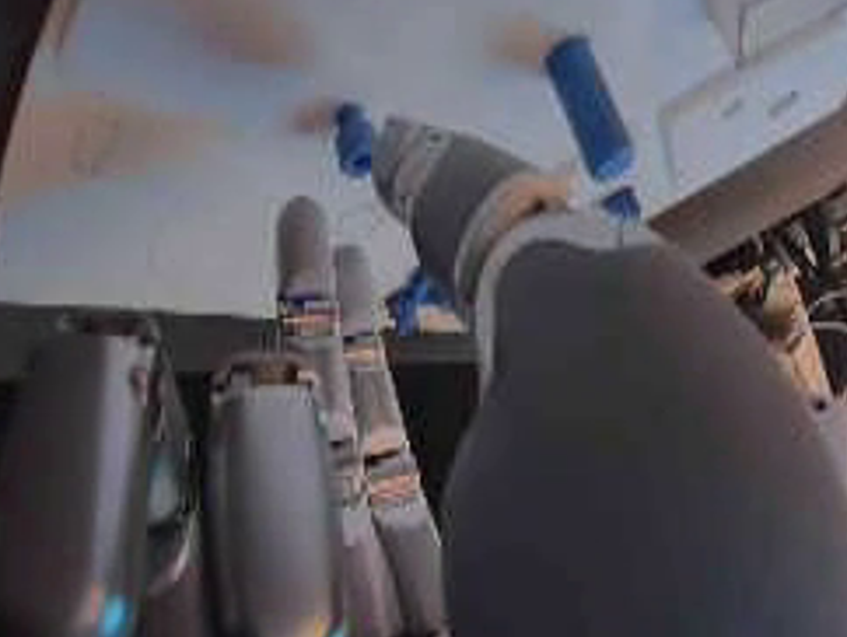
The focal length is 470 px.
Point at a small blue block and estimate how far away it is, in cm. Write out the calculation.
Position in the image: (607, 152)
Endpoints: (563, 40), (618, 177)
Span in pixels = √((618 - 563)² + (177 - 40)²) = 148 px
Real span ≈ 4.1 cm
Depth = focal length × real span / span in pixels = 470 × 4.1 / 148 = 13.0 cm
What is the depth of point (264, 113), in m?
0.130
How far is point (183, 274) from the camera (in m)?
0.182
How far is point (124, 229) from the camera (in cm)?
14.1
